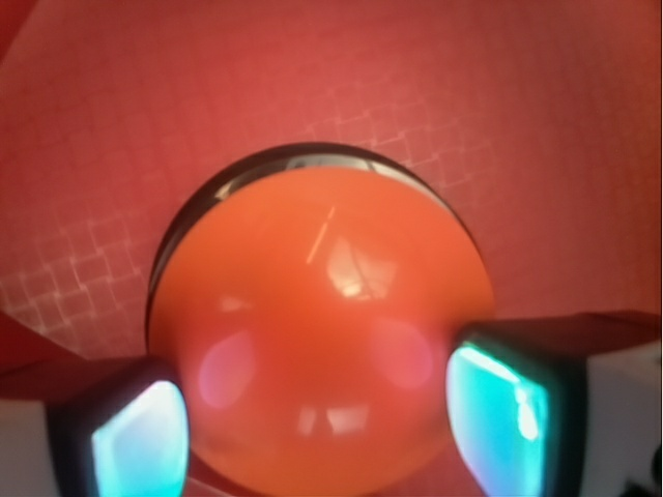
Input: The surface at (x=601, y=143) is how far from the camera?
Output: Around 10.0 cm.
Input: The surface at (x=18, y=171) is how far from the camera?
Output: Around 9.1 cm.
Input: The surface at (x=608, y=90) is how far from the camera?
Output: Around 9.9 cm.
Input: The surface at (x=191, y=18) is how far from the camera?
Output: Around 9.1 cm.
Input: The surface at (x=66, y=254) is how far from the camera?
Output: Around 9.3 cm.
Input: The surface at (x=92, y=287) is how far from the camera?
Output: Around 9.4 cm.
